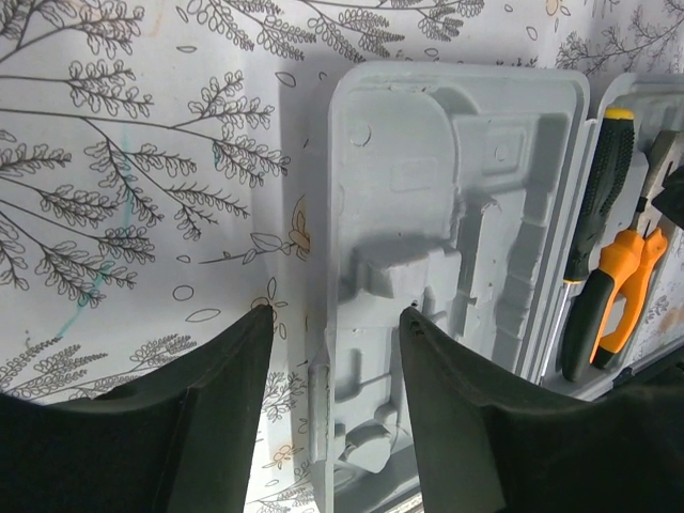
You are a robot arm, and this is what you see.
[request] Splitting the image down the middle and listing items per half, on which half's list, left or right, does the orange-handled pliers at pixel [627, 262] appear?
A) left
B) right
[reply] B
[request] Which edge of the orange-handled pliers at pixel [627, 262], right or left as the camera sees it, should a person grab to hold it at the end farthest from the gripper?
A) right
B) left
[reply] A
